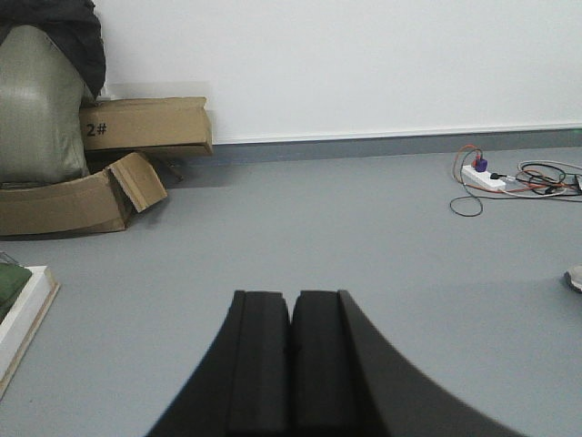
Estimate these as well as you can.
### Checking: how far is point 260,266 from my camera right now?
157.3 centimeters

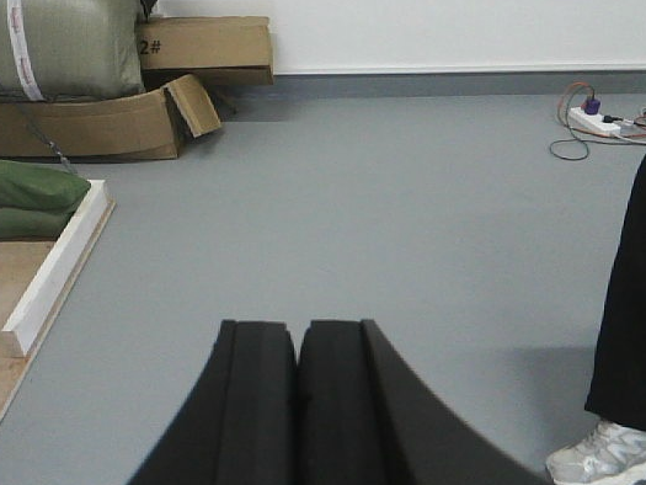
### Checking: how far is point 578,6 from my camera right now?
237.2 centimeters

